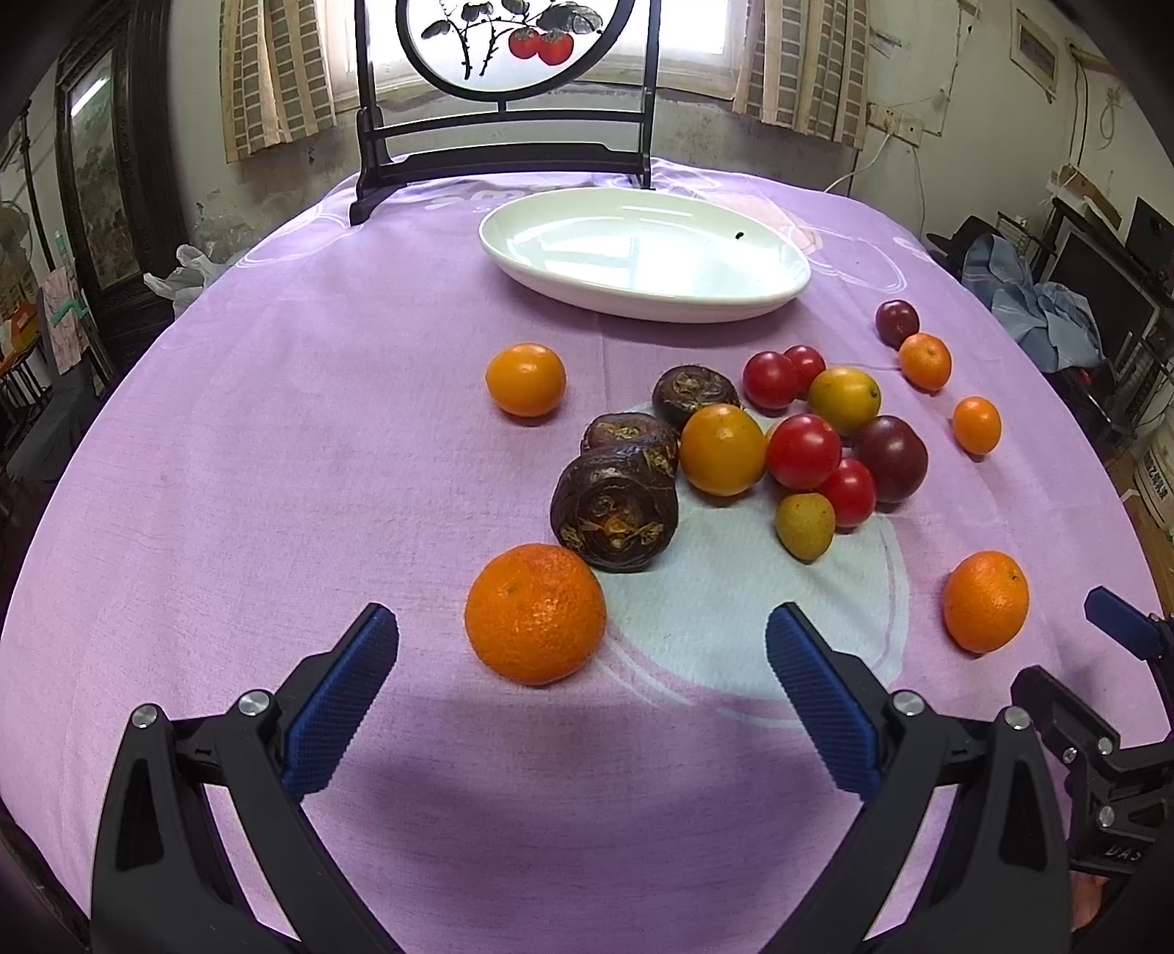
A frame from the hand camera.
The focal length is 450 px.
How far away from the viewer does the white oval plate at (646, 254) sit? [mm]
It's roughly 331 mm from the lens.

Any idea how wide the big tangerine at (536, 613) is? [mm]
43 mm or so.

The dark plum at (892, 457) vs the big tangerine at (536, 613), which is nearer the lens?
The big tangerine is nearer.

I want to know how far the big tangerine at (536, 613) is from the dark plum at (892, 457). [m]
Close to 0.17 m.

